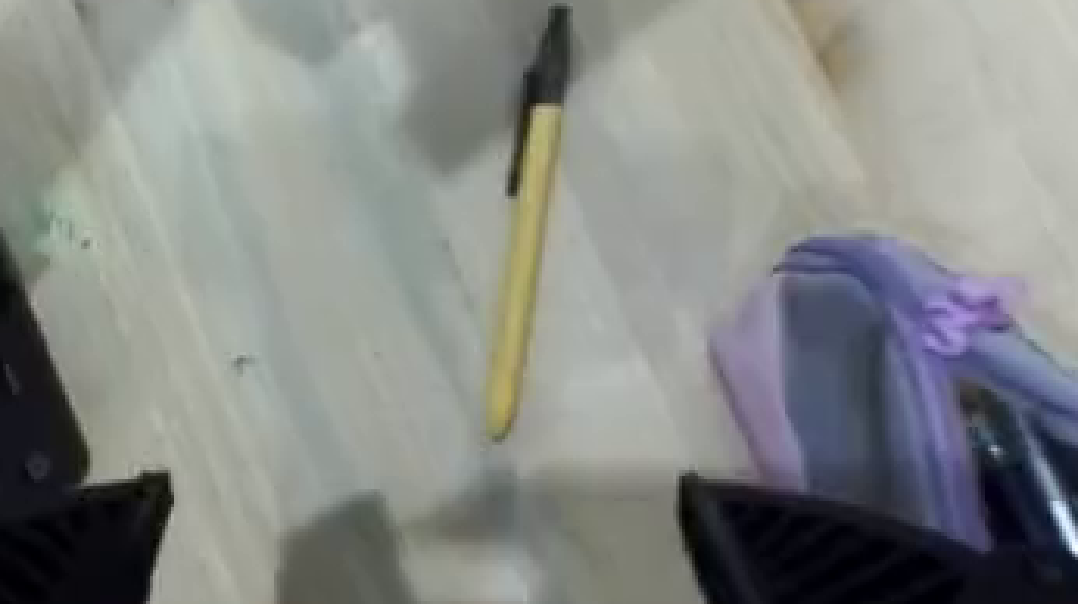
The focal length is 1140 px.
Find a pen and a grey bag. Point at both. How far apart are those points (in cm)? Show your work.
Pen: pixel (534, 163), depth ≈ 38.6 cm
Grey bag: pixel (852, 350), depth ≈ 31.1 cm
Offset across the image ≈ 10.3 cm
Depth offset = 38.6 − 31.1 = 7.5 cm
Straight-line distance = √(offset across the image² + depth offset²) = √(10.3² + 7.5²) = 12.7 cm
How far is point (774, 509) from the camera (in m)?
0.16
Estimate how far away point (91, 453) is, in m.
0.41
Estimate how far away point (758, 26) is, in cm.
38.3
